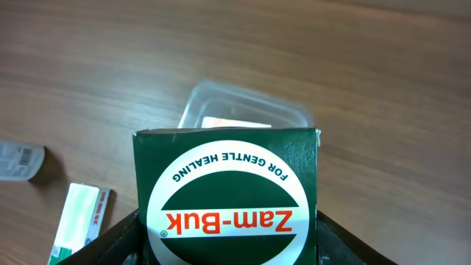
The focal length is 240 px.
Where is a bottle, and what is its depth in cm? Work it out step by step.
Pixel: (22, 154)
Endpoints: (22, 142), (22, 179)
Apparent span = 179 − 142 = 37 px
Real span ≈ 5.7 cm
Depth = focal length × real span / apparent span = 240 × 5.7 / 37 = 37.0 cm
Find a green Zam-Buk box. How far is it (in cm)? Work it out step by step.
Pixel: (228, 177)
Endpoints: (138, 196), (316, 196)
Apparent span = 316 − 138 = 178 px
Real span ≈ 6.2 cm
Depth = focal length × real span / apparent span = 240 × 6.2 / 178 = 8.4 cm
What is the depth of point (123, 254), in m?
0.070
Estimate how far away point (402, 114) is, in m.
0.316
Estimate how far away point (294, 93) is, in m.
0.345
